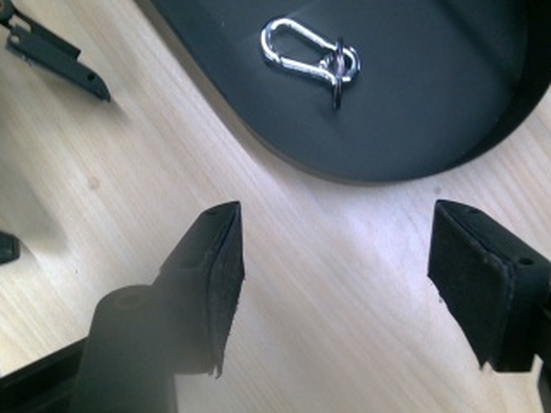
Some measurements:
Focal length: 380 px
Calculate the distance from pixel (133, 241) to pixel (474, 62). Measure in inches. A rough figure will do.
Around 7 in.

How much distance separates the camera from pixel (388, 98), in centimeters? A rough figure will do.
About 17 cm from the camera.

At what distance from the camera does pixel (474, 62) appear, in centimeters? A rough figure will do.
17 cm or so.

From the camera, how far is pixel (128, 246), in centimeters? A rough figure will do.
Its depth is about 18 cm.

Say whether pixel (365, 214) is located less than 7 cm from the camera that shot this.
no

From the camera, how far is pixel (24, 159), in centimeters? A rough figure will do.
19 cm or so.

